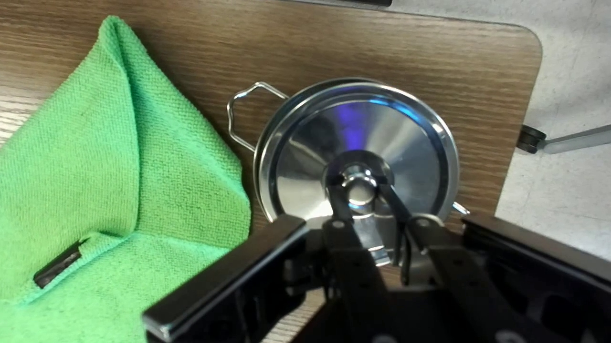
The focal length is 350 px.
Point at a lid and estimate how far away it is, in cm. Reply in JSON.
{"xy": [363, 117], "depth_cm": 17.3}
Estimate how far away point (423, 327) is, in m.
0.082
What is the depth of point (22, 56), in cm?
24.0
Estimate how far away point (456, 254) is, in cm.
10.1
